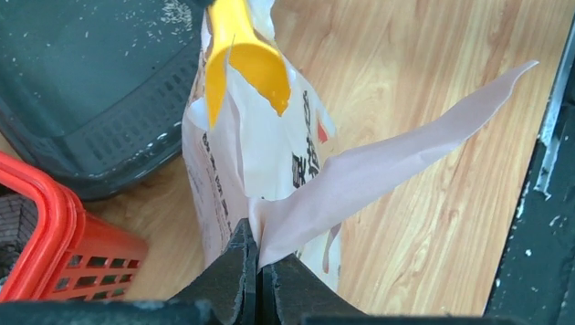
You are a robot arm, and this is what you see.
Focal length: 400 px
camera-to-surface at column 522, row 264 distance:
40.1 cm.
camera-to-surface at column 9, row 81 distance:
43.3 cm.
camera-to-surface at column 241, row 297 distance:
7.8 cm.
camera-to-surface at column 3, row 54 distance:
44.8 cm.
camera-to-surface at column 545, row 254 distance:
40.3 cm.
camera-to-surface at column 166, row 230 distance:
40.7 cm.
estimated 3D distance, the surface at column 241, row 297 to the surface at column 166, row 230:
35.3 cm.
